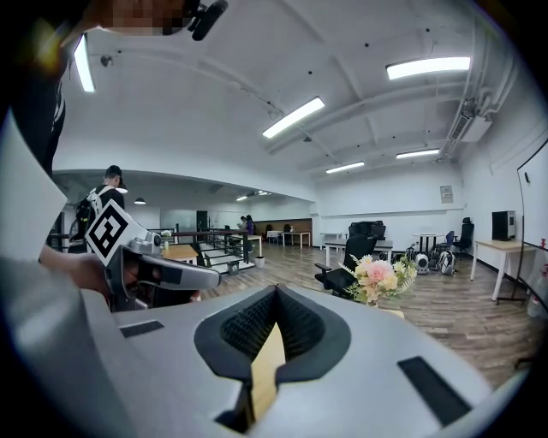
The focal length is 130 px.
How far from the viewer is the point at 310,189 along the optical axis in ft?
18.677

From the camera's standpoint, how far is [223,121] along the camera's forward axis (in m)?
2.655

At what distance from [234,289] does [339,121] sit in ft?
13.767

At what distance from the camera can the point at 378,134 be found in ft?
9.167

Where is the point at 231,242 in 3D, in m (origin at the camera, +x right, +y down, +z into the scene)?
(-1.497, 0.686, 4.170)

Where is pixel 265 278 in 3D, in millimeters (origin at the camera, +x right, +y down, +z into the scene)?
(-240, 1243, 2726)

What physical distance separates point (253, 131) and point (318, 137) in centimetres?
185.7

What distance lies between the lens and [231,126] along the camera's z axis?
2884 millimetres

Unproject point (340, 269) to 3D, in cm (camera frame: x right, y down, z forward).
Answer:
(95.4, 70.9, 178.8)

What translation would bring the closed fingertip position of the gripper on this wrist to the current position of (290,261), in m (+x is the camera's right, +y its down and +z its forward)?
(0.445, 1.192, 3.896)

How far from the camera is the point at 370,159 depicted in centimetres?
394.7

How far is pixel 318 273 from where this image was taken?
2.931 metres

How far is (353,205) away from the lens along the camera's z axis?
194.01 inches

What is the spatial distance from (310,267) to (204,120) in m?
4.730

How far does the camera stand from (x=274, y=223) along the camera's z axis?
6.875m

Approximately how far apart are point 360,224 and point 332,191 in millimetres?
4841

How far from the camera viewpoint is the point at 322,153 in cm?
415.9

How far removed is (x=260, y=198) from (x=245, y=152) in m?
3.323

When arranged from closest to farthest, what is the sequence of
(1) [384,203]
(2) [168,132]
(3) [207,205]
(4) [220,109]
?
(2) [168,132]
(4) [220,109]
(1) [384,203]
(3) [207,205]

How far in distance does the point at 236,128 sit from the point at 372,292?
4.058 metres

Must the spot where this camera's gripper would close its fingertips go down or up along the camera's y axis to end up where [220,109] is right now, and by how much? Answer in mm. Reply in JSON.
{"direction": "up", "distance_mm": 2637}

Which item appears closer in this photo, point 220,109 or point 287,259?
point 220,109

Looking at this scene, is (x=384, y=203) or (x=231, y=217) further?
(x=231, y=217)

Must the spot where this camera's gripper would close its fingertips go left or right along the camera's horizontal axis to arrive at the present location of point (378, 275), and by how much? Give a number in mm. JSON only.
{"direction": "right", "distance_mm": 275}

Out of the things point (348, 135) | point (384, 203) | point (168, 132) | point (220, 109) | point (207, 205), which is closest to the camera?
point (168, 132)

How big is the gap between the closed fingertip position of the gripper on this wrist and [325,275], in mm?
1581

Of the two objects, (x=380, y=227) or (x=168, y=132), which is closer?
(x=168, y=132)
